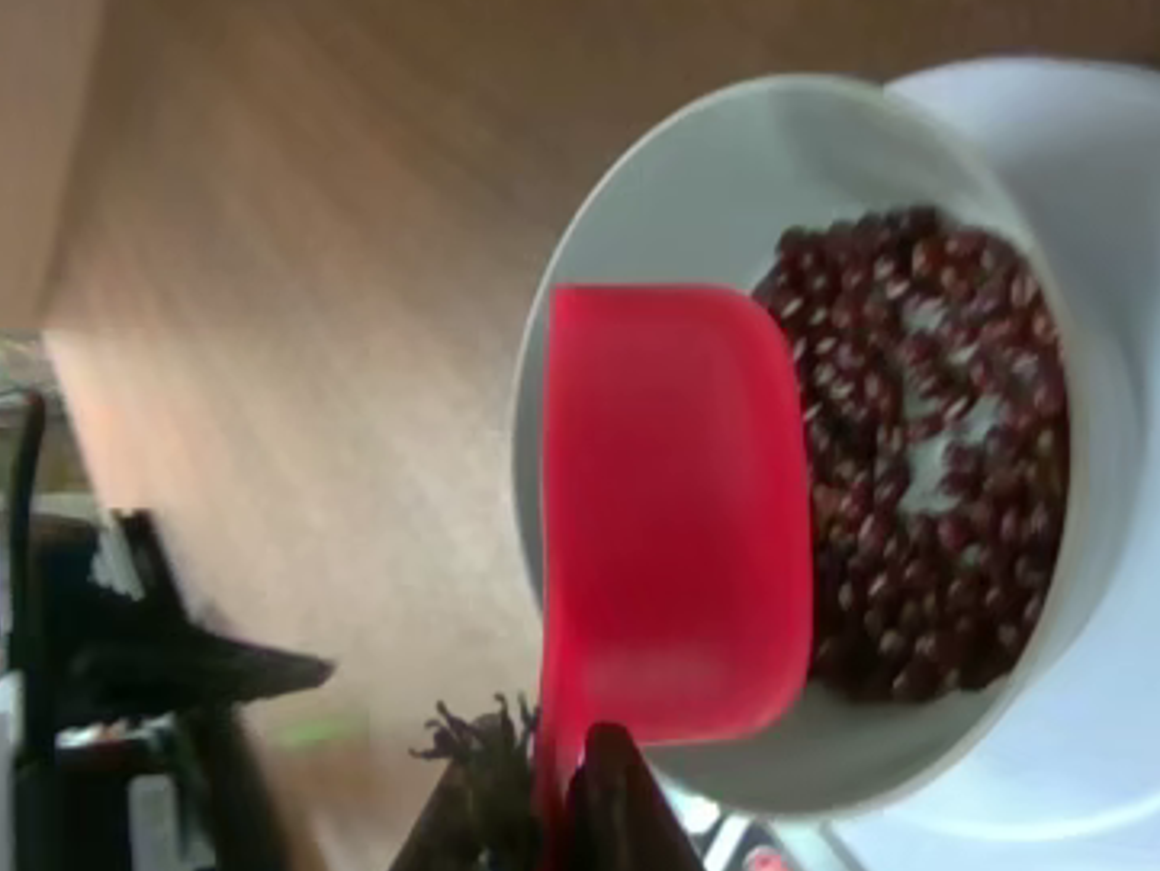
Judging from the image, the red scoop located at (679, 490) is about 5.0 centimetres long.
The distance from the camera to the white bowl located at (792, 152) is 19.3 centimetres.
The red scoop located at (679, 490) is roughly 2.9 centimetres across.
